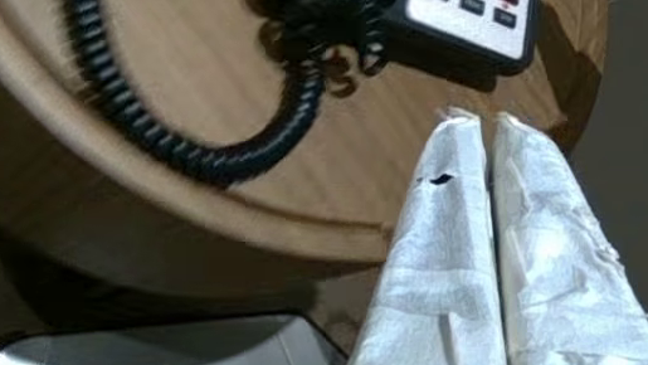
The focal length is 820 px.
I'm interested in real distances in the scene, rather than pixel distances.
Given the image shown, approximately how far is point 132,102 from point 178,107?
2.8 cm

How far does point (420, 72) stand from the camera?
1.401ft

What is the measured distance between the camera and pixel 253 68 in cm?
37.0

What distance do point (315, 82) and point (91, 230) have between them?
0.393ft

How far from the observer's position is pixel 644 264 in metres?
1.136

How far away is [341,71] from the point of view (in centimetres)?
39.8

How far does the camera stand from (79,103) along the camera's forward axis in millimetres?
317

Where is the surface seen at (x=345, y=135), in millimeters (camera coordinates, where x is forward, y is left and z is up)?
(391, -12, 22)

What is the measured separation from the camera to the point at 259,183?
35.7 cm

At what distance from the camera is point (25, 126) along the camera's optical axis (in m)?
0.322

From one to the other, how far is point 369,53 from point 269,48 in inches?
1.83

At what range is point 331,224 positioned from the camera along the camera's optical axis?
1.221 ft

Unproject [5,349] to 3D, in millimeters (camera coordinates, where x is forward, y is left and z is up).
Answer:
(648, 237, -127)

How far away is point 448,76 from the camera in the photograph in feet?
1.417

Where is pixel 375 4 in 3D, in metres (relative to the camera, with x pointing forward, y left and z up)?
(0.356, -0.024, 0.077)

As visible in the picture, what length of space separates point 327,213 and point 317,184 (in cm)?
1.4
